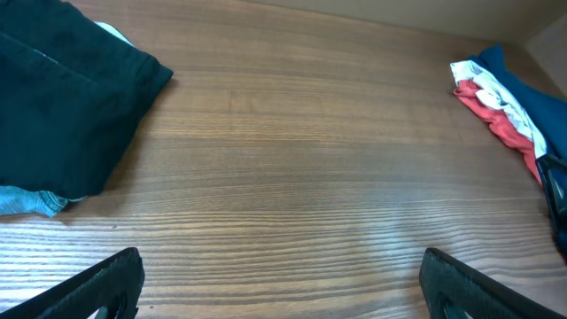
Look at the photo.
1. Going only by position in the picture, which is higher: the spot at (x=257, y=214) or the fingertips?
the spot at (x=257, y=214)
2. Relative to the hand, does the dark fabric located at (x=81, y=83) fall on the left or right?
left
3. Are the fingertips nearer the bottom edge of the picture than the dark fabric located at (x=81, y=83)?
yes
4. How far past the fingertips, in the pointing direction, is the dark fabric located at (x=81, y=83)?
28.7 centimetres
